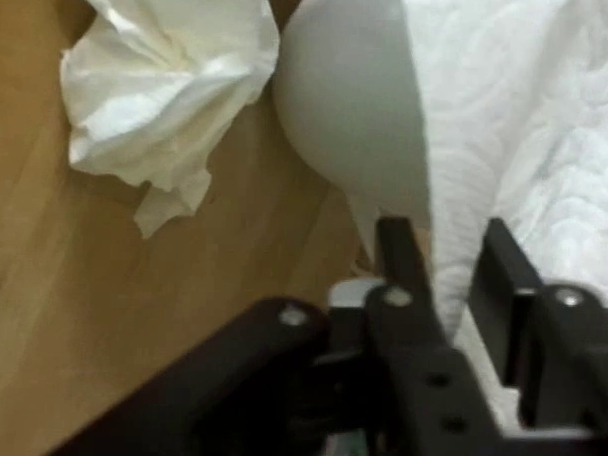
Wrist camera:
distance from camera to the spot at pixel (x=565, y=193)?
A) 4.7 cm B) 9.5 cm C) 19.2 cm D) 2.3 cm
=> C)
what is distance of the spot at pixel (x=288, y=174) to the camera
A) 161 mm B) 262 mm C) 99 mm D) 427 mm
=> B)
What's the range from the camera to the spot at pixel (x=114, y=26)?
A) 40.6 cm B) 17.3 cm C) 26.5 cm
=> B)
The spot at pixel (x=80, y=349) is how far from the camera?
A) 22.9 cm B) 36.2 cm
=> A)
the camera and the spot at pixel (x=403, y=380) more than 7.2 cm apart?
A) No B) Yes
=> B)
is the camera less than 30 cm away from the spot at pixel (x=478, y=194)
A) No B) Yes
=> B)
